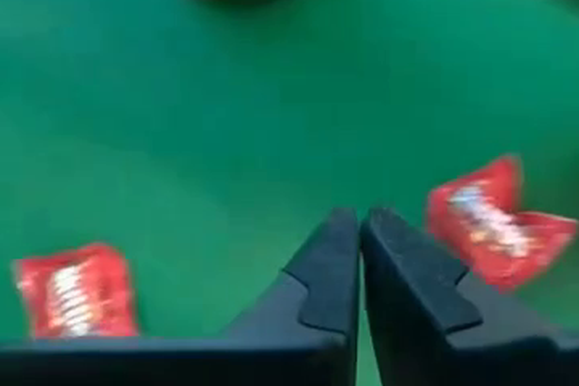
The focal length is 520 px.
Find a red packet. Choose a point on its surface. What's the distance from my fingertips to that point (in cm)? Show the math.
Where the fingertips would meet: pixel (364, 225), depth ≈ 10.9 cm
Red packet: pixel (71, 282), depth ≈ 34.1 cm
Ahead = object depth - fingertip depth = 34.1 - 10.9 = 23.2 cm
Right of the fingertips ≈ -16.9 cm
Down from the fingertips ≈ 7.7 cm
Distance = √(ahead² + right² + down²) = √(23.2² + (-16.9)² + 7.7²) = 29.7 cm
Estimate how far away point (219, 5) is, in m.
0.382
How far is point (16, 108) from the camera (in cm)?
39.4
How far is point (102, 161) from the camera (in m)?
0.370
